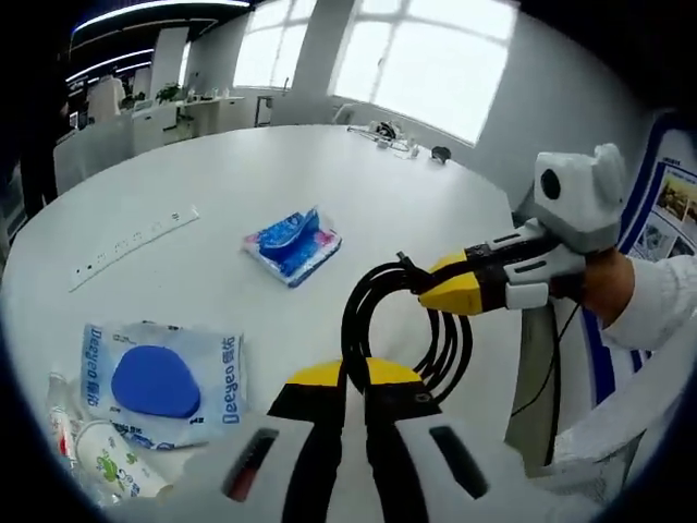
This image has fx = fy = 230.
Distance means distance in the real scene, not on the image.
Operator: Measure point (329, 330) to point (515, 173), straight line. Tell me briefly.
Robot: About 2.05 metres.
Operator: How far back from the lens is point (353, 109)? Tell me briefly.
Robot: About 2.11 metres.
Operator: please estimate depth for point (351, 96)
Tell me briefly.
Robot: Roughly 2.09 metres.
